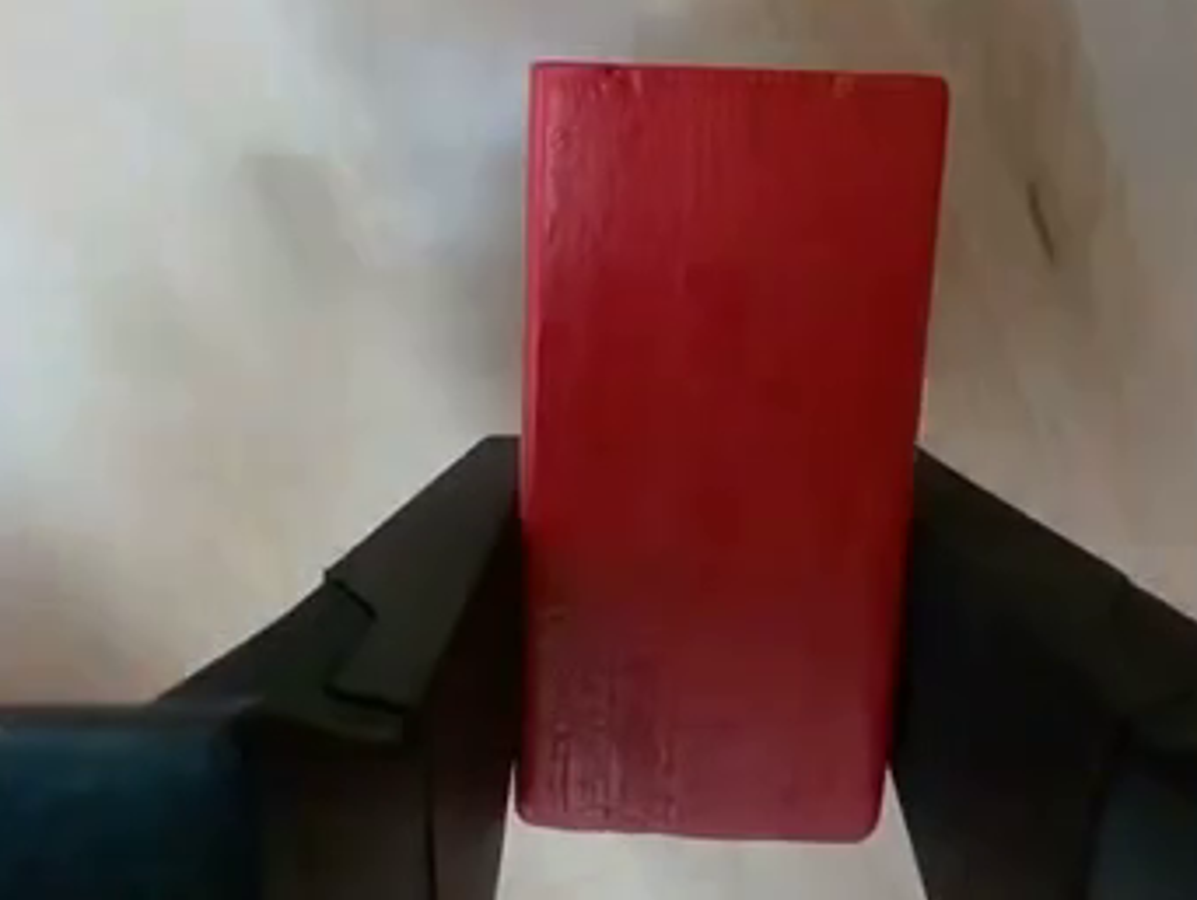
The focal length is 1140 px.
### How wide should I open the fingers to get around the red block (centimetres)?
Approx. 2.8 centimeters.

### How long does the red block measure from end to end (centimetres)?
Approx. 5.8 centimeters.

### What distance is the red block from the camera at (centimetres)?
Approx. 7.9 centimeters.

